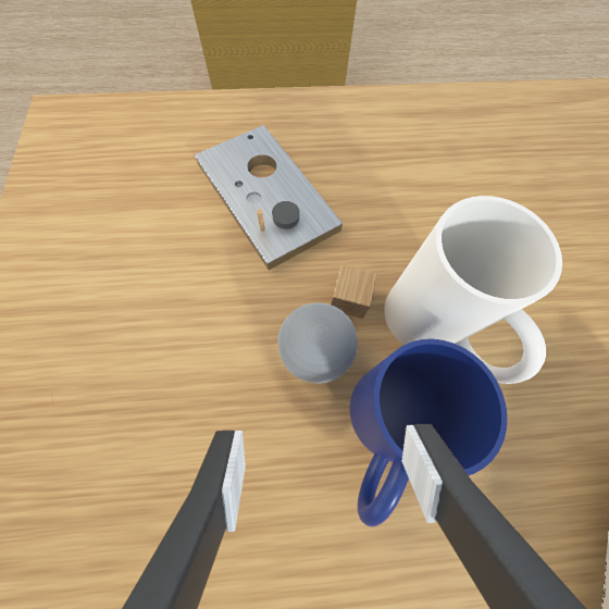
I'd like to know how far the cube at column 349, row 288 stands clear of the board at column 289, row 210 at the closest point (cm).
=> 4.0
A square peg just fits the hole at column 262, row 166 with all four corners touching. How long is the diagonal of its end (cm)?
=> 2.8
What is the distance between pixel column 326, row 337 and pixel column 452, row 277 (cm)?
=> 8.1
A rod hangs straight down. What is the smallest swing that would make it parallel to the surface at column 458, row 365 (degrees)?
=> 0
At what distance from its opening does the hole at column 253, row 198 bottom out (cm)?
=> 0.3
